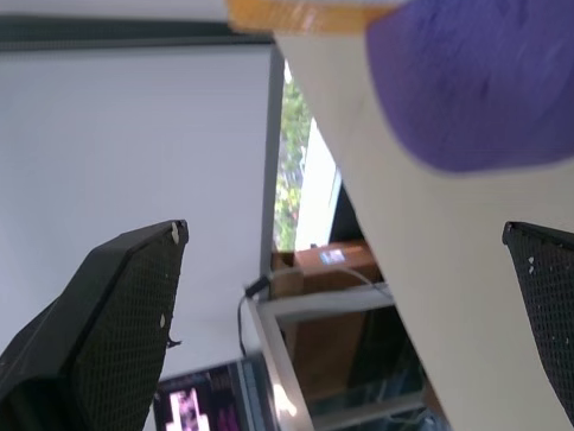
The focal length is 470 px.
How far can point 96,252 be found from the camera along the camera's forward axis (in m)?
0.080

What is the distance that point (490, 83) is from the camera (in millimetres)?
117

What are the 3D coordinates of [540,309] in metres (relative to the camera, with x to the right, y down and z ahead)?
(0.049, 0.018, 0.089)

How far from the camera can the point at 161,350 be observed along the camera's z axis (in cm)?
8.6

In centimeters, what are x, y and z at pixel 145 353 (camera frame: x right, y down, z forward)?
(-2.3, 2.3, 7.8)

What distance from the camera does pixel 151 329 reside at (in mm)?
81

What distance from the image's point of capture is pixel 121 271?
2.86 inches

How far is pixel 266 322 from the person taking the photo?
3.391 ft

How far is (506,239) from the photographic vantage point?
0.104 meters

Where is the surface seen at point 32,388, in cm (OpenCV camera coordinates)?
(-3.1, 2.1, 5.8)

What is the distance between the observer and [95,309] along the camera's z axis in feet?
0.214

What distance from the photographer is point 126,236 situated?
0.088 m
